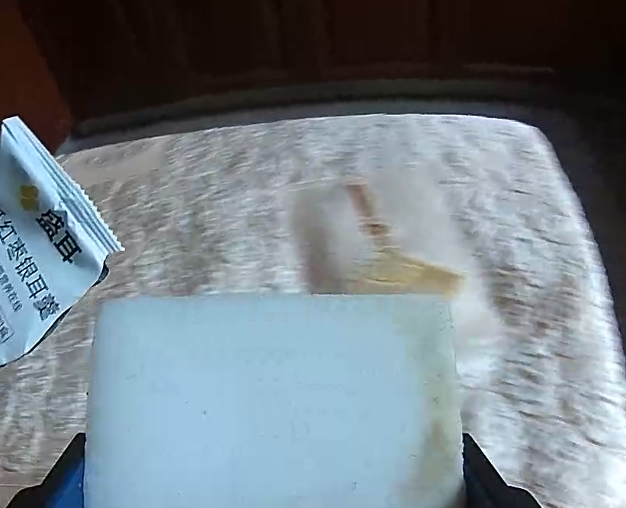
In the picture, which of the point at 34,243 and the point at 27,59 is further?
the point at 27,59

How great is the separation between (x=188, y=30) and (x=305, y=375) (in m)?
1.331

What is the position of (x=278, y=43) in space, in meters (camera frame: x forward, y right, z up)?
(1.239, -0.084, 0.605)

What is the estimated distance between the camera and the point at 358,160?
325 millimetres

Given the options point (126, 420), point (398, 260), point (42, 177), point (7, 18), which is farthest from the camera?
point (7, 18)

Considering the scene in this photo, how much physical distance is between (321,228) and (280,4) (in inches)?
43.08

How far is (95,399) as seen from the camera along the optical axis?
9.2 cm

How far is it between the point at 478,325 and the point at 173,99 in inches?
53.68

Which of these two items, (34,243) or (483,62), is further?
(483,62)

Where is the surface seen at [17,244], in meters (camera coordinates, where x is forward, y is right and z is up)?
(0.151, -0.110, 0.007)

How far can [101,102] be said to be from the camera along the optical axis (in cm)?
136.2

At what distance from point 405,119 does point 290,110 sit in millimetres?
1091

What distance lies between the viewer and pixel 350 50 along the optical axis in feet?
4.110

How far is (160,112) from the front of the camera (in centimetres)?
139.8

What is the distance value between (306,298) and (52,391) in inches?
7.81

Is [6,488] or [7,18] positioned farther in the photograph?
[7,18]

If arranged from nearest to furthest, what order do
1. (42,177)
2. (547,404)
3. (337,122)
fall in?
(42,177), (547,404), (337,122)

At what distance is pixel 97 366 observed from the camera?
96 millimetres

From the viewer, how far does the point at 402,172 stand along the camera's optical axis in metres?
0.310

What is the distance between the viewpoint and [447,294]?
24.0cm

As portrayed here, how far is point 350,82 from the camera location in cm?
133.9

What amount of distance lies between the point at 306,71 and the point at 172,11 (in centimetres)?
42.4

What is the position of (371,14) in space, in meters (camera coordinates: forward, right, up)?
(1.162, 0.173, 0.662)
